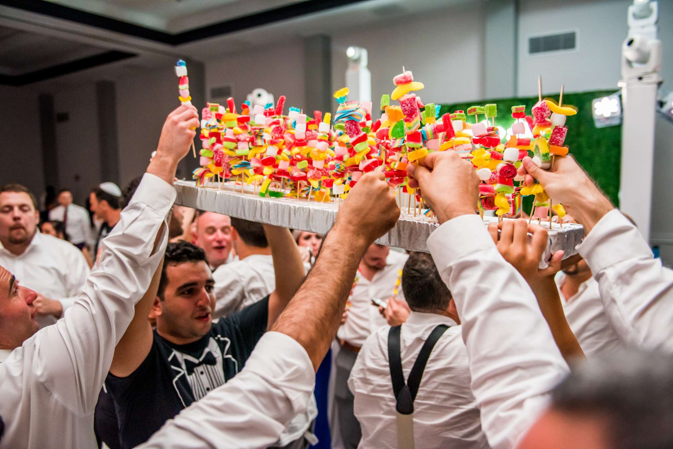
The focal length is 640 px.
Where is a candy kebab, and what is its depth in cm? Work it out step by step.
Pixel: (184, 88)
Opposite edges: (179, 59), (194, 156)
Apparent size = √((194 - 179)² + (156 - 59)²) = 98 px
Actual size ≈ 21.0 cm
Distance from the camera = focal length × actual size / apparent size = 640 × 21.0 / 98 = 137.1 cm
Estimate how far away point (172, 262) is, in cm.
159.5
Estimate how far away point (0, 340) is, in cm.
122.3
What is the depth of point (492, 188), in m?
1.130
